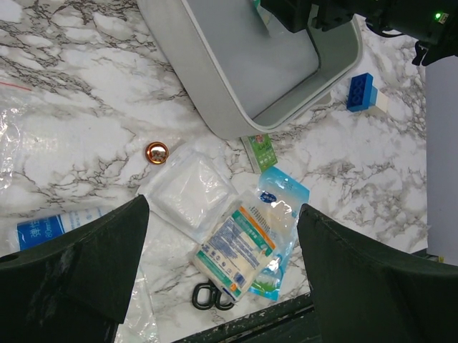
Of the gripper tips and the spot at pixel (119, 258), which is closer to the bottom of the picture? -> The spot at pixel (119, 258).
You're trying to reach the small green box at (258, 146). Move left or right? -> Right.
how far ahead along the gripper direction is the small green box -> 0.196 meters.
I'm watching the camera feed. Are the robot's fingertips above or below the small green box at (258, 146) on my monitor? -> Below.
